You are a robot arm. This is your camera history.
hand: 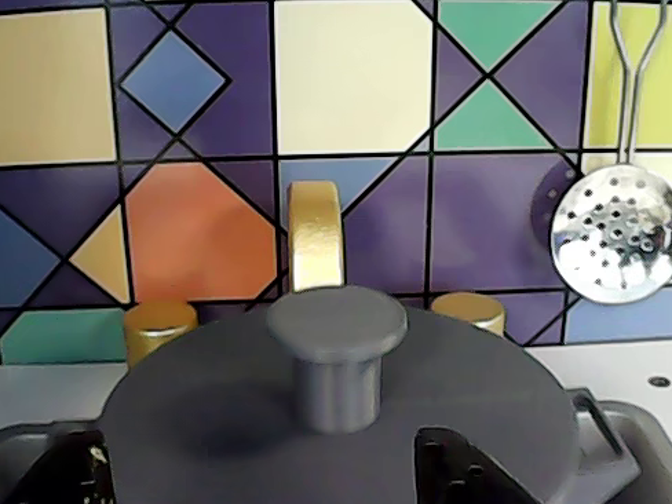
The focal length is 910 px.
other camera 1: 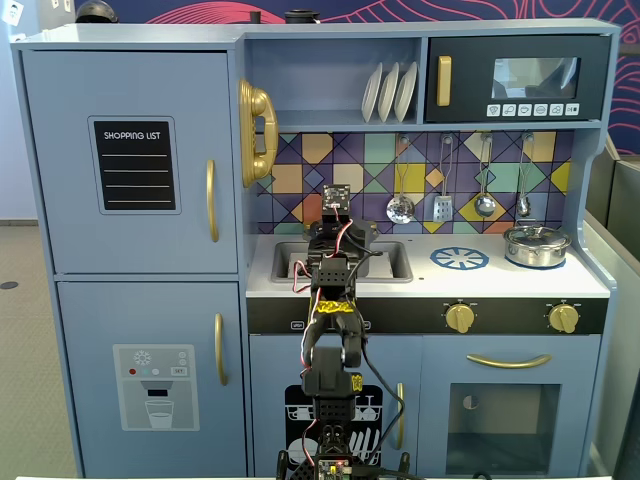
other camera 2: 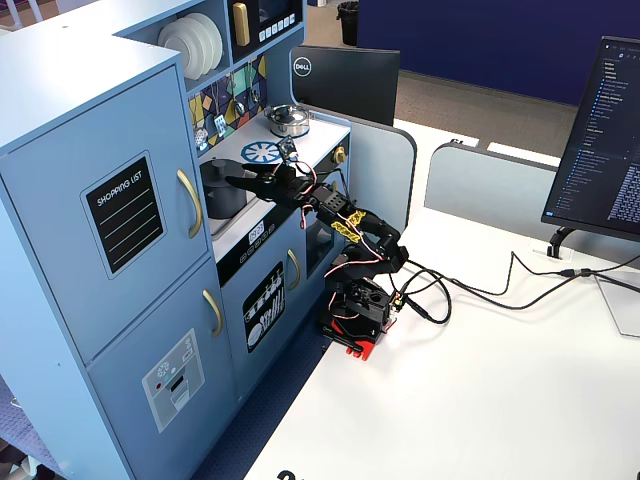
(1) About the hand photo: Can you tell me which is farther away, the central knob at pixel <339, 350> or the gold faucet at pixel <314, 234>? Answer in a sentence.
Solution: That's the gold faucet.
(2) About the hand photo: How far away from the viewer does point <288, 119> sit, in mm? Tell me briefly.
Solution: Roughly 308 millimetres from the viewpoint.
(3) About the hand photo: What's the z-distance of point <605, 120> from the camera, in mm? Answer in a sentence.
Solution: It's 315 millimetres away.
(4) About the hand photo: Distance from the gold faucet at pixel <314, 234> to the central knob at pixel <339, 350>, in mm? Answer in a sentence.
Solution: I'd say 109 millimetres.
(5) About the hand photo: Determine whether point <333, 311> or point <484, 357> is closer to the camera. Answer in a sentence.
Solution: That's point <333, 311>.
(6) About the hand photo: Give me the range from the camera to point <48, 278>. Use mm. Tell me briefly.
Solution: Approximately 330 millimetres.
